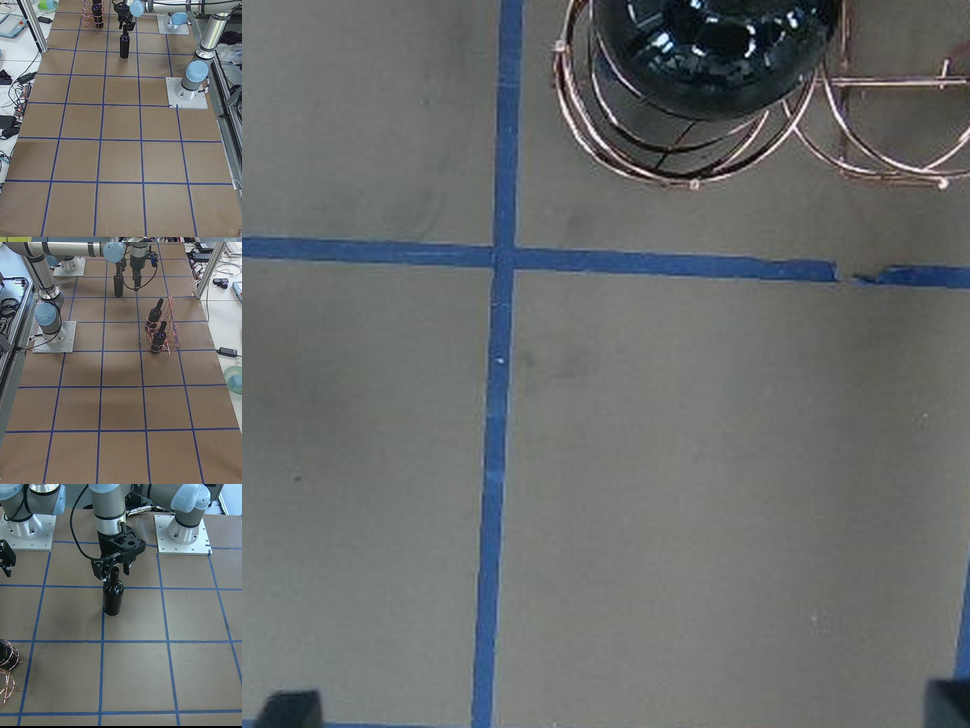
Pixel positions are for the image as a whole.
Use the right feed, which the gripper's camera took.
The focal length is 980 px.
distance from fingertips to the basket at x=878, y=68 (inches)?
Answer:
14.1in.
